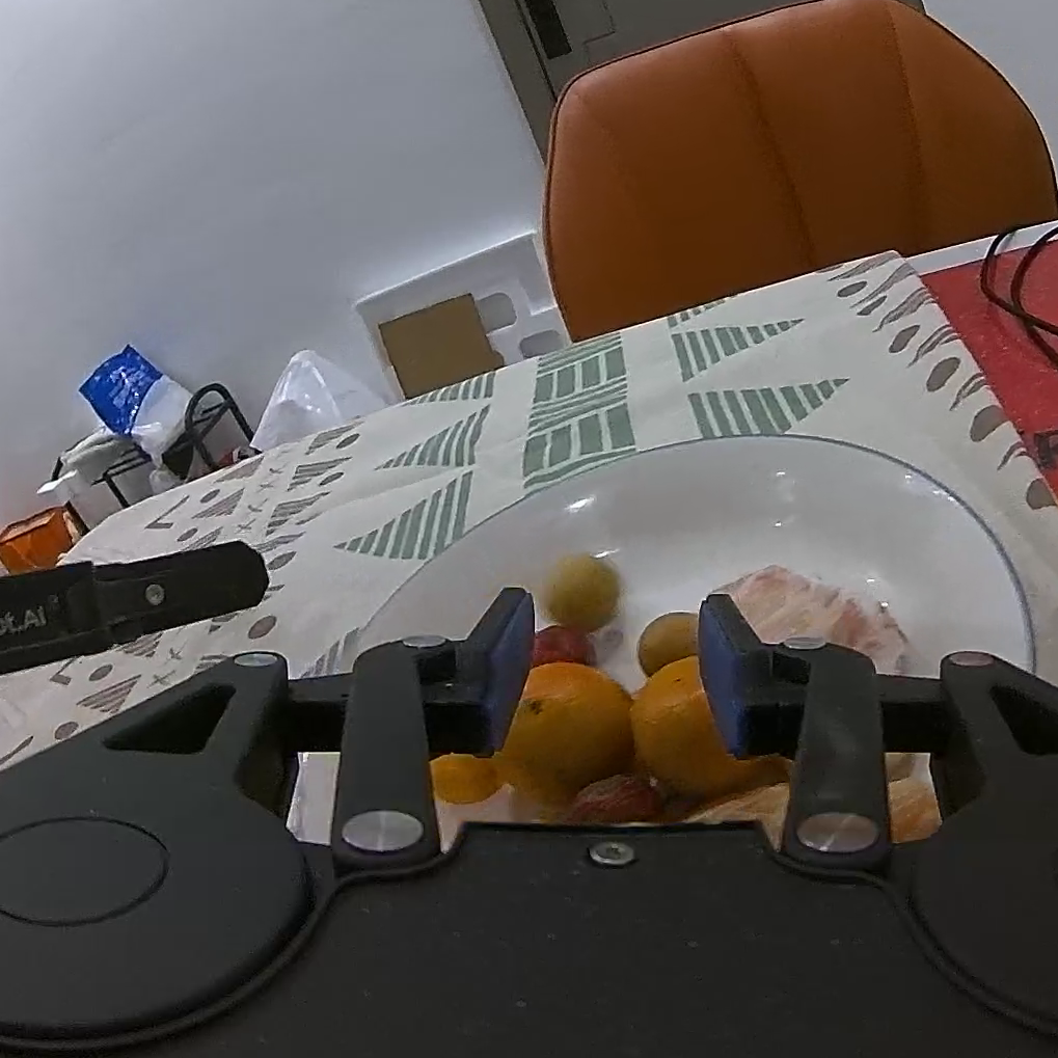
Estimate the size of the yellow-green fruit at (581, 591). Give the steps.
True size: about 2.4 cm
Endpoints: (547, 579), (617, 605)
Apparent size = sqrt((617 - 547)^2 + (605 - 579)^2) = 75 px
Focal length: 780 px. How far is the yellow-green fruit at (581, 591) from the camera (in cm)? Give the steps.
Depth = focal length * true size / apparent size = 780 * 2.4 / 75 = 25.0 cm
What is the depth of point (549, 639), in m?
0.241
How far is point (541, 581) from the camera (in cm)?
26.9
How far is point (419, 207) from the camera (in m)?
1.644
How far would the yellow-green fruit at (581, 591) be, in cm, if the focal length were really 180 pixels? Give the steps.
Depth = focal length * true size / apparent size = 180 * 2.4 / 75 = 5.8 cm
